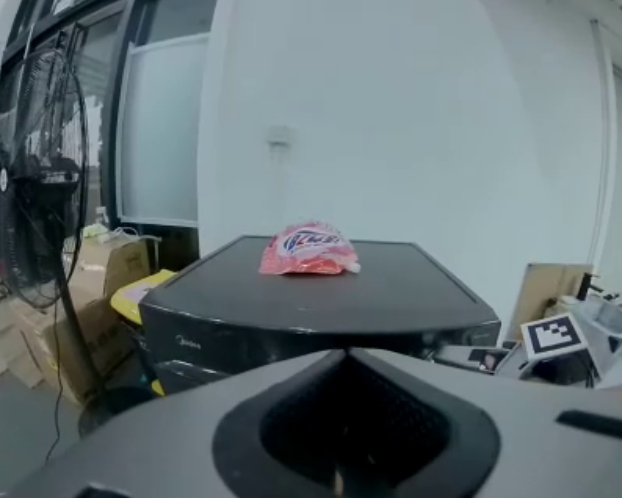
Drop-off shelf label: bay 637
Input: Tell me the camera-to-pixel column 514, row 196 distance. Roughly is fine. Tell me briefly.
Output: Around 0.88 m.
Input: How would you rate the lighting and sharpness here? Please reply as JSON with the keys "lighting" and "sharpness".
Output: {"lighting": "fairly even indoor light", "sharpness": "somewhat soft"}
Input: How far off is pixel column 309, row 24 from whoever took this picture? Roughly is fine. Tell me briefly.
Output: Depth: 0.79 m.
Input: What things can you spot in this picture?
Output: I can see a pink and red pouch, a black Midea appliance, a standing fan, cardboard boxes, a window, a black-and-white square marker and part of a gripper.
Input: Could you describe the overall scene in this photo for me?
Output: A pink and red plastic pouch sits on top of a black Midea-branded appliance, in front of a plain pale wall. A black standing fan, cardboard boxes and a window are on the left, while assorted items and a black-and-white square marker are on the right. Part of a gripper with a dark opening fills the bottom of the view.
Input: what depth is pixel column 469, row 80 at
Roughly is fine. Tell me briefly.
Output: Depth: 0.76 m.
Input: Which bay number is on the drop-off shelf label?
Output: The drop-off shelf label says bay 637.
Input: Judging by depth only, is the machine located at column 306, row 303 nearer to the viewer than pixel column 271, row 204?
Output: Yes
